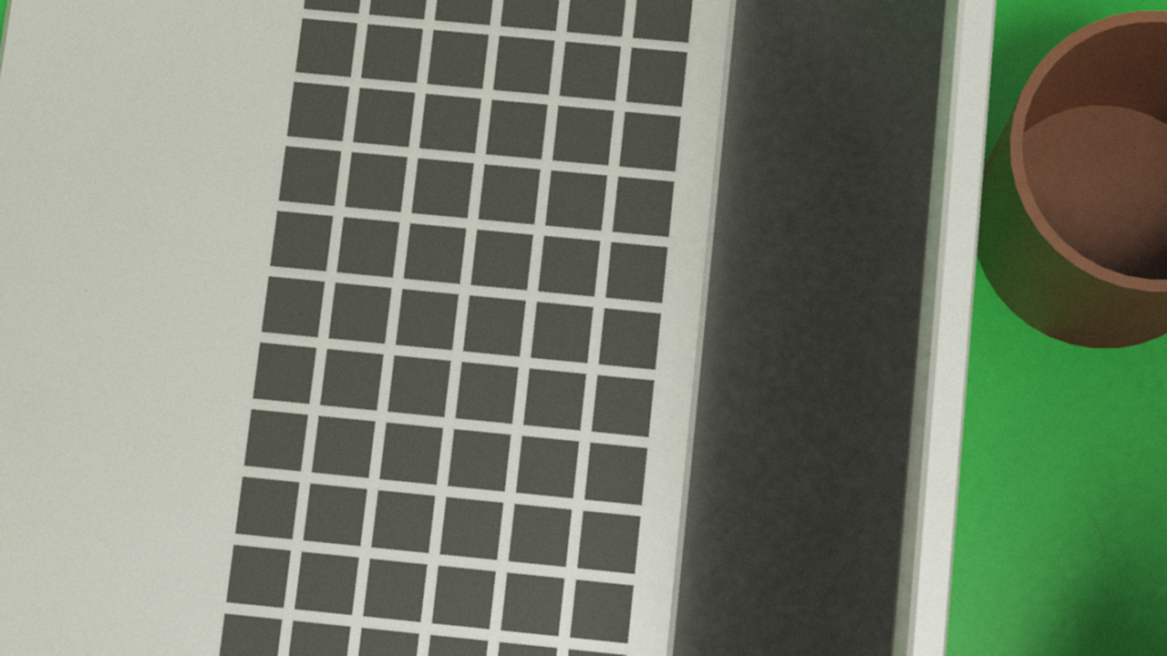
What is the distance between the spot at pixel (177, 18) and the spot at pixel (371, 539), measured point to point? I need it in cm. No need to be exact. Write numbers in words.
sixteen centimetres

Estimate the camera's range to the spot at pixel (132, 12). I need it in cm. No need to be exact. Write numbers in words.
seventy centimetres

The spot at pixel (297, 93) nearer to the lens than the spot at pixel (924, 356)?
no

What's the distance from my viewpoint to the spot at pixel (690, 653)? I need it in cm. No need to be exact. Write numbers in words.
sixty-three centimetres

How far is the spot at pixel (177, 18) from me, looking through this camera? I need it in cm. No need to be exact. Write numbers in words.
seventy centimetres

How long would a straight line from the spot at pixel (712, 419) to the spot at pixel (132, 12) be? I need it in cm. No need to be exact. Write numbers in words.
twenty-one centimetres

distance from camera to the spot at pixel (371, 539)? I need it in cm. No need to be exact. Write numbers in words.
sixty-seven centimetres

